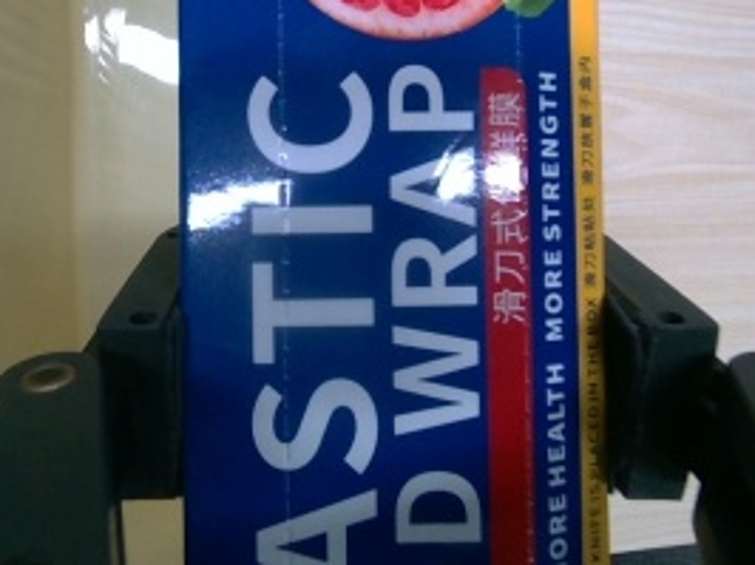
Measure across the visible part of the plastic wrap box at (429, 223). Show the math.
True size ≈ 5.0 cm
Opposite edges: (180, 225), (574, 222)
Size in the image = √((574 − 180)² + (225 − 222)²) = 394 px
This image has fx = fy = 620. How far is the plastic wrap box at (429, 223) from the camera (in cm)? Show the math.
Depth = focal length × true size / size in the image = 620 × 5.0 / 394 = 7.9 cm
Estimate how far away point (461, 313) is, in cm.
7.8
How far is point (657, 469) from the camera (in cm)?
7.6
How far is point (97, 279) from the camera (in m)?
0.291
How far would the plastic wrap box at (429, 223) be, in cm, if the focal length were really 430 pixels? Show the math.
Depth = focal length × true size / size in the image = 430 × 5.0 / 394 = 5.5 cm
